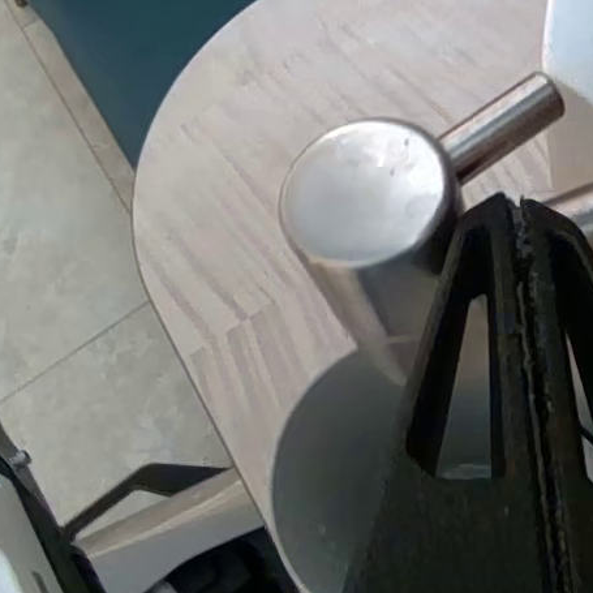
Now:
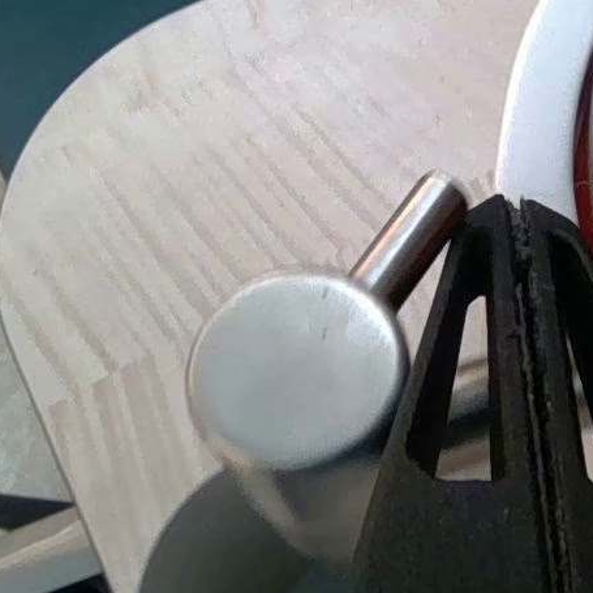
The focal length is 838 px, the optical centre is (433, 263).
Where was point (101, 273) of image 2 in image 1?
[226, 233]
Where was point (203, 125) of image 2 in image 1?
[306, 92]
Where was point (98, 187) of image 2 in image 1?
[217, 157]
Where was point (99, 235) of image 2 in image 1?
[222, 200]
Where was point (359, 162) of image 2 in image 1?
[450, 109]
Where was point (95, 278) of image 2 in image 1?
[222, 238]
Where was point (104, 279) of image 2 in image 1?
[230, 238]
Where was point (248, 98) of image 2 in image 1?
[344, 62]
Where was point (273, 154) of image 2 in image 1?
[370, 111]
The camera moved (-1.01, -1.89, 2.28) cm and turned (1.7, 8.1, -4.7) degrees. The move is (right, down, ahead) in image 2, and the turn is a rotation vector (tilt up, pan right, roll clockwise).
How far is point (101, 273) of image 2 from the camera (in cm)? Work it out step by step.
Match in image 1: (226, 233)
Lens distortion: small
Without the rotation = (226, 233) rotated by (-1.7, -8.1, 4.7) degrees = (98, 234)
Shift in y = 234 − 273 = -39 px
Pixels from centre = 234 − 263 = -29 px
Depth = (focal length × move down − pixels from centre × move ahead) / shift = (838 × (-1.89) − (-29) × 2.28) / (-39) = (-1583.82 − (-66.12)) / (-39) = -1517.7 / (-39) = 38.9 cm
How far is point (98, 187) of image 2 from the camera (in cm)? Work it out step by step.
Match in image 1: (217, 157)
Lens distortion: small
Without the rotation = (217, 157) rotated by (-1.7, -8.1, 4.7) degrees = (95, 155)
Shift in y = 155 − 187 = -32 px
Pixels from centre = 155 − 263 = -108 px
Depth = (focal length × move down − pixels from centre × move ahead) / shift = (838 × (-1.89) − (-108) × 2.28) / (-32) = (-1583.82 − (-246.24)) / (-32) = -1337.58 / (-32) = 41.8 cm
